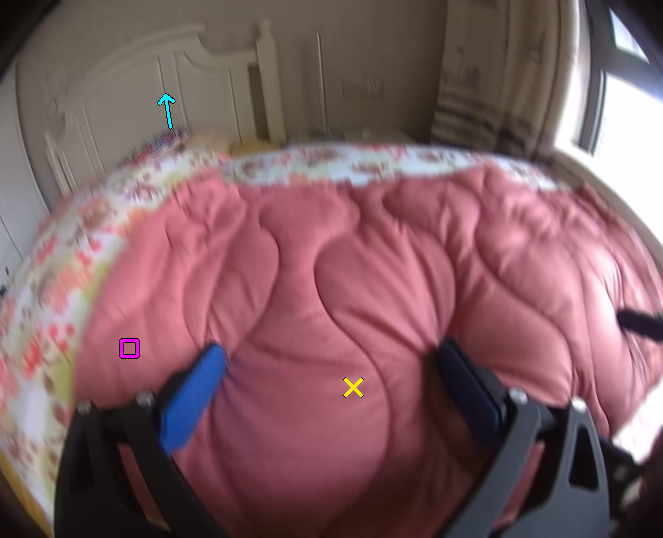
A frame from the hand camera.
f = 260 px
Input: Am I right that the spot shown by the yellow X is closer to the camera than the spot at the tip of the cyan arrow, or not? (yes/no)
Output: yes
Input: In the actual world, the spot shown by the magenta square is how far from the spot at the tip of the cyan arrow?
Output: 1229 mm
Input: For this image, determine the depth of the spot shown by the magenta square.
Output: 100 mm
